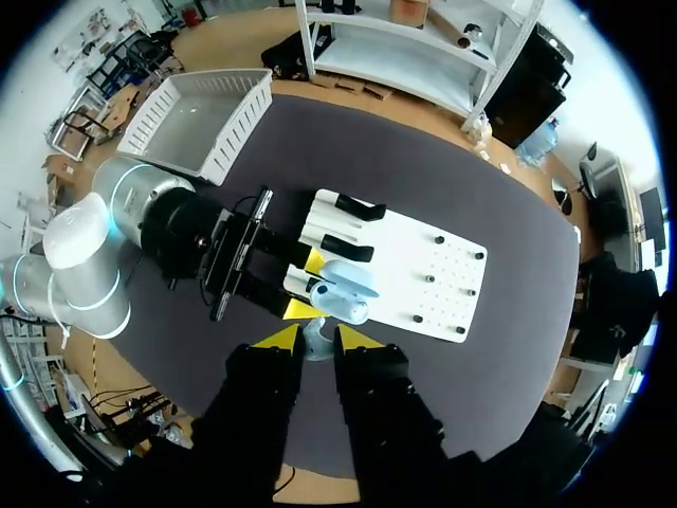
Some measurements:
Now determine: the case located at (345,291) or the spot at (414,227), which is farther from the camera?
The spot at (414,227)

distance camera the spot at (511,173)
109.8 cm

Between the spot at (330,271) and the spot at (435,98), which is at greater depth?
The spot at (435,98)

